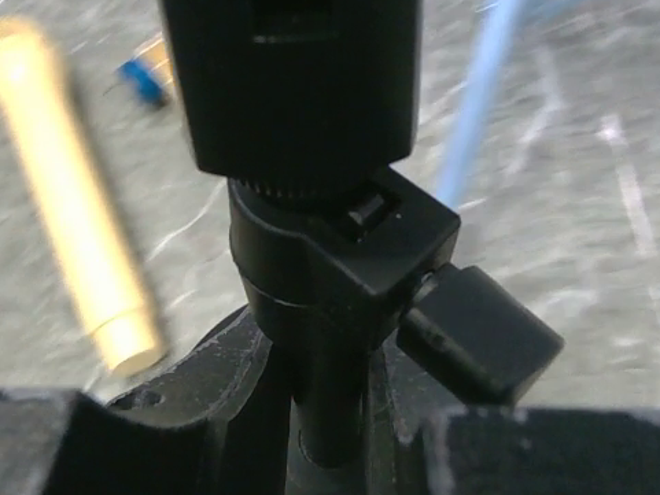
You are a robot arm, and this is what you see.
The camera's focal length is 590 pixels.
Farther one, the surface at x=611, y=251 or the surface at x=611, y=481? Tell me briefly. The surface at x=611, y=251, I'd say.
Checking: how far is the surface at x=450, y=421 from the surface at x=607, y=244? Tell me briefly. Straight line: 31.5 cm.
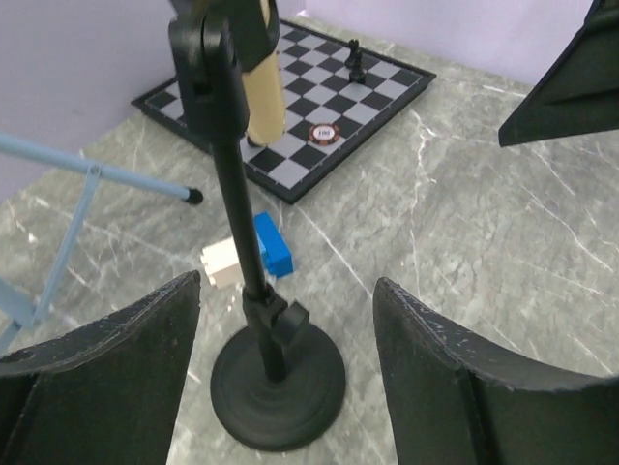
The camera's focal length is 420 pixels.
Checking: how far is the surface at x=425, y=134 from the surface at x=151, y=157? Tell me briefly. Straight line: 36.6 cm.
